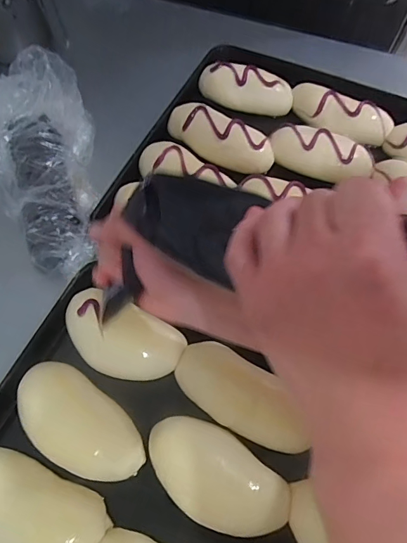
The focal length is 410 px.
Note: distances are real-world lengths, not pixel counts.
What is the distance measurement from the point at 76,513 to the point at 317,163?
0.488m

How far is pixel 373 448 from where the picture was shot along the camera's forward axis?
168 mm

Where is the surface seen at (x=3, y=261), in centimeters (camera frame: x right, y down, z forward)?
(-24.3, -1.2, 48.7)

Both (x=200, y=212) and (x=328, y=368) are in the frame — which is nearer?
(x=328, y=368)

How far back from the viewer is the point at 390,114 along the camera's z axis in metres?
0.598

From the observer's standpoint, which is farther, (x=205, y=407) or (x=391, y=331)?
(x=205, y=407)

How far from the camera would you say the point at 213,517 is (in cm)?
35.8

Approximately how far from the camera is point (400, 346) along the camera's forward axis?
171mm

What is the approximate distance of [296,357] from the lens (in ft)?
0.634

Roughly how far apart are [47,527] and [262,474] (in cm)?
19.7

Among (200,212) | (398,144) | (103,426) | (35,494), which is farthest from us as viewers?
(398,144)

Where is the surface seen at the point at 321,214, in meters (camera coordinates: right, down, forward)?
(0.056, -0.027, 0.199)

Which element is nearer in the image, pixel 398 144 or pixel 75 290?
pixel 75 290

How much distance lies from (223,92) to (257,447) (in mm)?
492

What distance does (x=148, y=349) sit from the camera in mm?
424

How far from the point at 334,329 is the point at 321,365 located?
0.018 m

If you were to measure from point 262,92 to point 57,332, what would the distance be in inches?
17.38

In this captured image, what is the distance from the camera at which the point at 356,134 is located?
589mm

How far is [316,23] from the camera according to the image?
0.957 m

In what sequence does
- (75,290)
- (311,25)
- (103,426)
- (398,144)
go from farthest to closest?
(311,25) → (398,144) → (75,290) → (103,426)

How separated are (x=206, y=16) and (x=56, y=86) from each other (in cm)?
37.1

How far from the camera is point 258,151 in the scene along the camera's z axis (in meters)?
0.560

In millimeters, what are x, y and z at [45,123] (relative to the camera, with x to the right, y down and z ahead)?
(-199, -186, 512)
